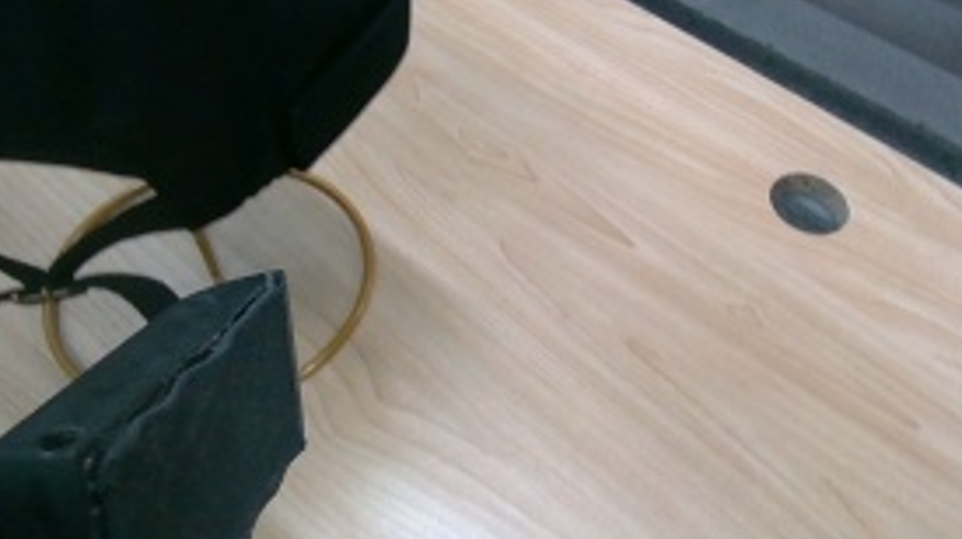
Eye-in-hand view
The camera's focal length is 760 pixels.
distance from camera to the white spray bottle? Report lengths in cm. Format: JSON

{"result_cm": null}

